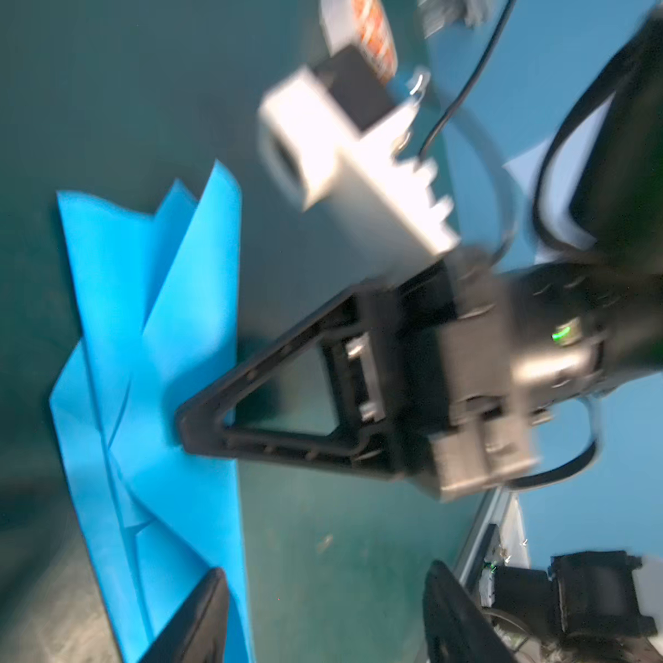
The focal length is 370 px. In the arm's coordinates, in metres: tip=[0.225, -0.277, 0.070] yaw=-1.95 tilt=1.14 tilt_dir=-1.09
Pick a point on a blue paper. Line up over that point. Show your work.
Blue paper: at (154, 266)
Where the gripper would land: (176, 535)
Offset right in the picture ≈ -0.021 m
Offset up in the picture ≈ 0.087 m
Picture right, in the arm's axes = (cos(yaw), sin(yaw)) = (cos(-1.95), sin(-1.95)) = (-0.370, -0.929)
Picture up, in the arm's axes = (-sin(yaw), cos(yaw)) = (0.929, -0.370)
Move = offset right × picture right + offset up × picture up = -0.021 × (-0.370, -0.929) + 0.087 × (0.929, -0.370) = (0.089, -0.013) m
New position = tip + move = (0.225, -0.277) + (0.089, -0.013) = (0.314, -0.290) m
Length of the move = √(0.089² + (-0.013)²) = 0.090 m
Lined up already (within 0.02 m)? 0.090 ≥ 0.02, so no
